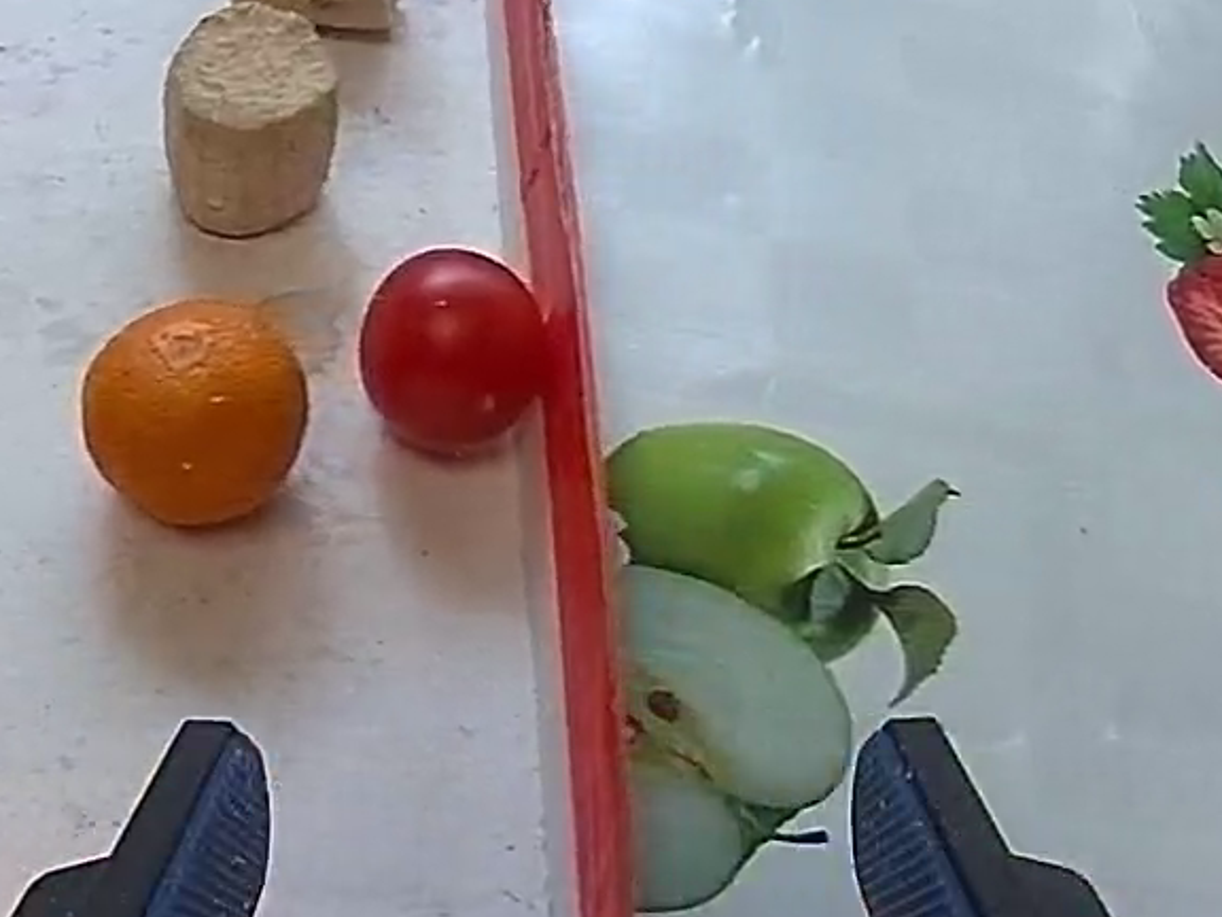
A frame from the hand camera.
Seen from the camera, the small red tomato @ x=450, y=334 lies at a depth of 204 mm.
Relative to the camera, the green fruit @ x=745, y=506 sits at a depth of 226 mm.
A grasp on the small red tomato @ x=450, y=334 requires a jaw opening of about 30 mm.
